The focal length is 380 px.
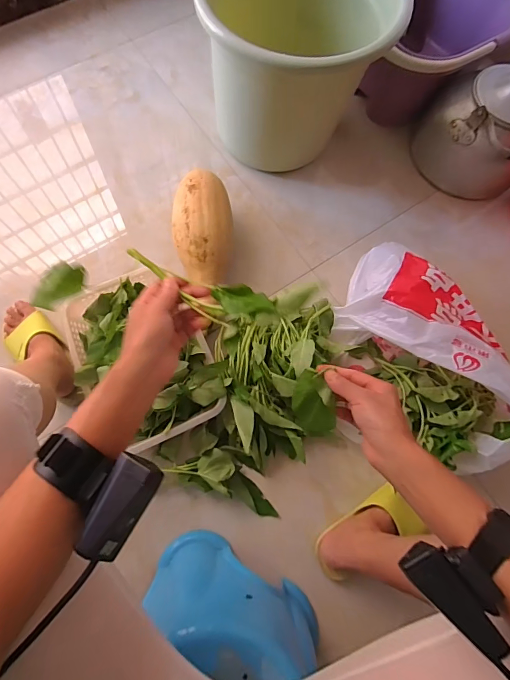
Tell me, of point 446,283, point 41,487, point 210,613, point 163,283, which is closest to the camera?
point 41,487

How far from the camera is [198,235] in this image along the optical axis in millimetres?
664

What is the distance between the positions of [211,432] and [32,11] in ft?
3.913

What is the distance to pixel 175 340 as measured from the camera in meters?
0.385

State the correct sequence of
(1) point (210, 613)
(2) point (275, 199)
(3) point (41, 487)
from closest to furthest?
(3) point (41, 487), (1) point (210, 613), (2) point (275, 199)

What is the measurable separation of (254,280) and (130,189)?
0.354 meters

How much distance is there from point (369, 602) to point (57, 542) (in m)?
0.554

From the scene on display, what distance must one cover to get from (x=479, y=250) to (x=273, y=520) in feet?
2.271

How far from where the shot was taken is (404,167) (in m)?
0.892

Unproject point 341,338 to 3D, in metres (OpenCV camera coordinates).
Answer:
(0.157, -0.011, 0.738)

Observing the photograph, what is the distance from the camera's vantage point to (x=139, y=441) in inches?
25.34

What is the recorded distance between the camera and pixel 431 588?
319mm

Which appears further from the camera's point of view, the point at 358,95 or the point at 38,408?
the point at 358,95

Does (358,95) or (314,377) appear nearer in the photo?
(314,377)

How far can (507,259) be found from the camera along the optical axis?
32.66 inches

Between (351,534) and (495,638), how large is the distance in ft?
1.144

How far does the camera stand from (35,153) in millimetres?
2032

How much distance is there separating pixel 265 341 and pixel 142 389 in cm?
41.9

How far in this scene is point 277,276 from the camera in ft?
2.589

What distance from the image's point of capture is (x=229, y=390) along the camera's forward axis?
65.6 centimetres

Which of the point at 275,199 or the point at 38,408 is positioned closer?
the point at 38,408

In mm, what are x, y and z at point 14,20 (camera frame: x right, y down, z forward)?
(-648, -860, 848)

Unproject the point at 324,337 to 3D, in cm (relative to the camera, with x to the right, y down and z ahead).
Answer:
(12.2, -1.2, 71.6)
